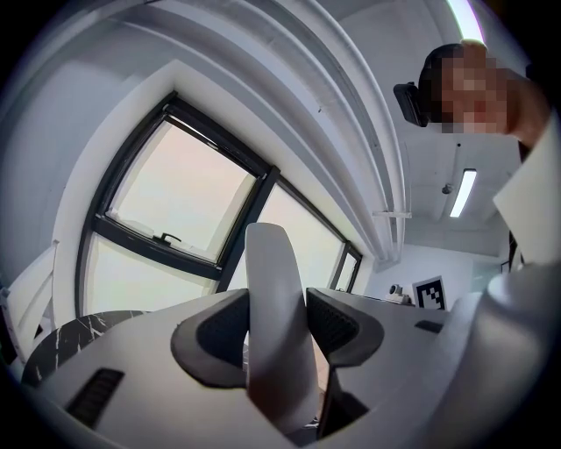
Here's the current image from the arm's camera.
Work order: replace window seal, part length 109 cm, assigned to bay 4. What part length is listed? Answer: 109 cm
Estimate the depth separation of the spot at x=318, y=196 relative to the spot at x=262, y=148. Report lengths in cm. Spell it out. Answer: thirty-one centimetres
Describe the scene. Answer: A wide-angle, tilted view shows a pale room with dark-framed windows, large pipes along the ceiling and bright strip lights. A gripper with dark pads holds a smooth, whitish object in the foreground. A person wearing something dark on their head leans in at the upper right.
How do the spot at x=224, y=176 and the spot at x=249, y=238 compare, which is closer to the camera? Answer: the spot at x=249, y=238
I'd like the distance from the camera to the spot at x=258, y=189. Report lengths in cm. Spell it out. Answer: ninety-six centimetres
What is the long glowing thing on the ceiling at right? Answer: A ceiling light
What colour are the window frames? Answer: The window frames are black.
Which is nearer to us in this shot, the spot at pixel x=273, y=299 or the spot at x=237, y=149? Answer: the spot at pixel x=273, y=299
